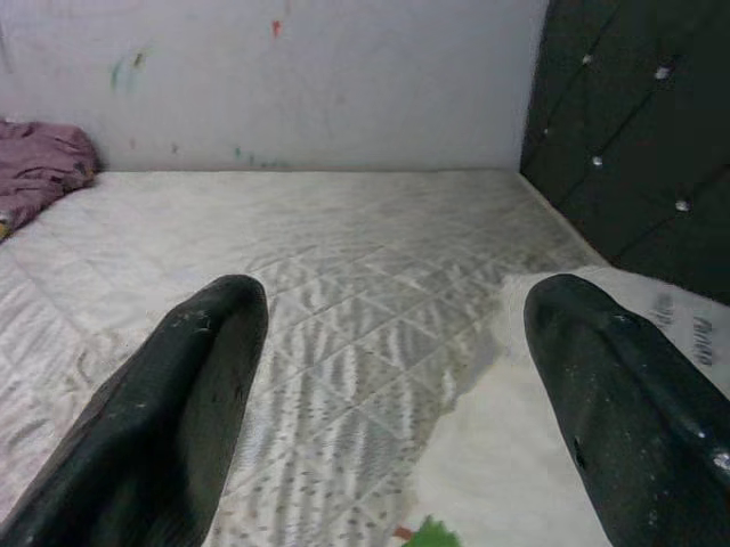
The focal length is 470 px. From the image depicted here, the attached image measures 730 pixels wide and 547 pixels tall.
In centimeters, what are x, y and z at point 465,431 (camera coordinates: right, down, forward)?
(8.7, 14.0, 41.4)

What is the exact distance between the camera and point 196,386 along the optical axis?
6.5cm

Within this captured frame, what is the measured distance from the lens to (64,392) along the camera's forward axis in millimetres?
614

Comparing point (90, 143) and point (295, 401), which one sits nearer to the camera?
point (295, 401)

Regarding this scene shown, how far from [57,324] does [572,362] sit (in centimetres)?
84.8

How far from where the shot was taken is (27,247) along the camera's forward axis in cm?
96.2

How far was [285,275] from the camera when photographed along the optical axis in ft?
2.850

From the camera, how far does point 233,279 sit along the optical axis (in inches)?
3.69

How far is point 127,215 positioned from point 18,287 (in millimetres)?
314

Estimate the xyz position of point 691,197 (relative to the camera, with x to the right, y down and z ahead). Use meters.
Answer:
(0.478, -0.111, 0.685)

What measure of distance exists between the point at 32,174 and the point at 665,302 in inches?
54.04

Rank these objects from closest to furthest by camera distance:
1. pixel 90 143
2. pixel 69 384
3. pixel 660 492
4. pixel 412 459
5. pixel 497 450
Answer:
pixel 660 492 < pixel 497 450 < pixel 412 459 < pixel 69 384 < pixel 90 143

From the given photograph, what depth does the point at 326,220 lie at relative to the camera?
3.534 feet

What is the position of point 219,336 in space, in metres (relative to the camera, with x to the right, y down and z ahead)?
(-0.023, 0.010, 0.074)

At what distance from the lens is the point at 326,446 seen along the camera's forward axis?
54.5 centimetres

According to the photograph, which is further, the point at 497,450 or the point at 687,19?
the point at 687,19

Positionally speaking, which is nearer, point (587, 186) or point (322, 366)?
point (322, 366)

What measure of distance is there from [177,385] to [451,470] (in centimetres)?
36.3

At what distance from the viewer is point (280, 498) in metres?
0.487

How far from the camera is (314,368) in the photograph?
65.7 centimetres

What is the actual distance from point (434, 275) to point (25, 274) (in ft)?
2.506

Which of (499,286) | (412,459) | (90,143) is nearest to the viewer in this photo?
(412,459)

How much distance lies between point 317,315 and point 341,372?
140 millimetres
